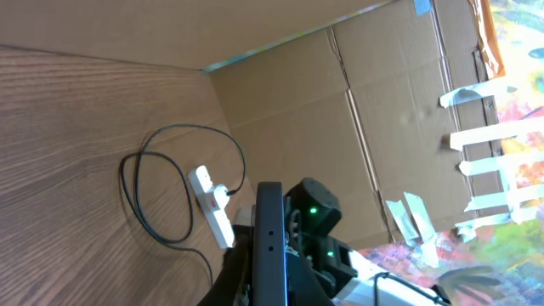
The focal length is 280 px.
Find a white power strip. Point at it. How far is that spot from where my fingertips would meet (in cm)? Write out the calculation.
Where the fingertips would meet: at (269, 251), depth ≈ 9.5 cm
White power strip: at (212, 196), depth ≈ 62.5 cm
Ahead = object depth - fingertip depth = 62.5 - 9.5 = 53.0 cm
Right of the fingertips ≈ -13.4 cm
Down from the fingertips ≈ 6.4 cm
Straight-line distance = √(ahead² + right² + down²) = √(53.0² + (-13.4)² + 6.4²) = 55.0 cm
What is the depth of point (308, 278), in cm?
6.5
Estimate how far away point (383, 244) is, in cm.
105.4
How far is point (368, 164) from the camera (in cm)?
98.2
